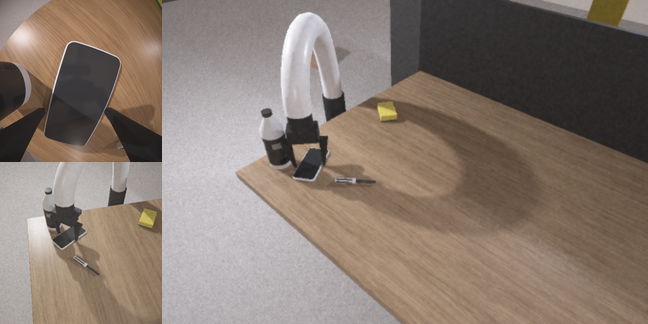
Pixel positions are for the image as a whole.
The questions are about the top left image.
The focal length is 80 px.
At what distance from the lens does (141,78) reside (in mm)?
110

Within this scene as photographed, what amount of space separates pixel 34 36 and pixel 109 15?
117 mm

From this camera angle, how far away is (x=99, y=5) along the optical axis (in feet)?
0.301

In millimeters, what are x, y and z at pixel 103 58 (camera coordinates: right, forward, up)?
(27, 95, 27)

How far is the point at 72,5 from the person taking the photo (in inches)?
3.53

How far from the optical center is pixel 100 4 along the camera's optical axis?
0.091 meters

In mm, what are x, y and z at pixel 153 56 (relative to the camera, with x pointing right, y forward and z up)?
(135, 107, 45)

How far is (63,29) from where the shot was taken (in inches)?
3.72

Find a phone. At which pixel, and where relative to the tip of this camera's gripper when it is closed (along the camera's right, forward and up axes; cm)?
(80, 93), offset (0.8, -0.7, 2.6)

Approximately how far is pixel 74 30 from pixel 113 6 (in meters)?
0.086

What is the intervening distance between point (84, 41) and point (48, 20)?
0.064m

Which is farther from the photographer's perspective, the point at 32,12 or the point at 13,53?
the point at 32,12

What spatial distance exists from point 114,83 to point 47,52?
3.73 inches

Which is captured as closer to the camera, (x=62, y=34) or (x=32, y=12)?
(x=62, y=34)

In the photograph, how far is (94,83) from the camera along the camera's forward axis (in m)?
0.098

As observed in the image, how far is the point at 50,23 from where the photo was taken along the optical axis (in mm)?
92

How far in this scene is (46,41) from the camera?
0.095m
